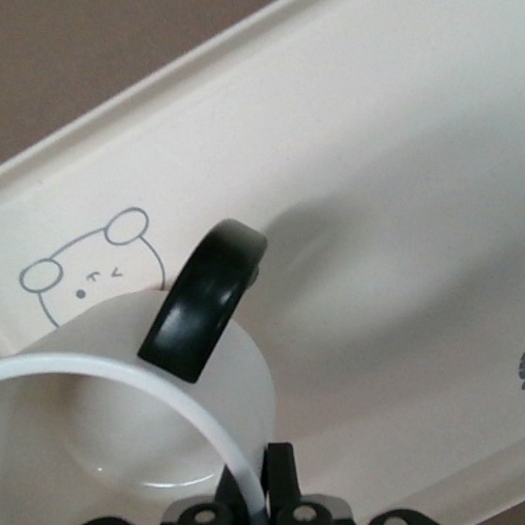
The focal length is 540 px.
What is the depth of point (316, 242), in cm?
21.6
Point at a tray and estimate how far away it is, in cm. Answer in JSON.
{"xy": [476, 134], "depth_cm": 20.9}
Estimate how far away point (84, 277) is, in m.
0.218
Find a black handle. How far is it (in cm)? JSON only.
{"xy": [218, 271], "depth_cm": 13.6}
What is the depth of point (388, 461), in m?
0.234
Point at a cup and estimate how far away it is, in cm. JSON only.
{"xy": [97, 423], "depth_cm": 19.5}
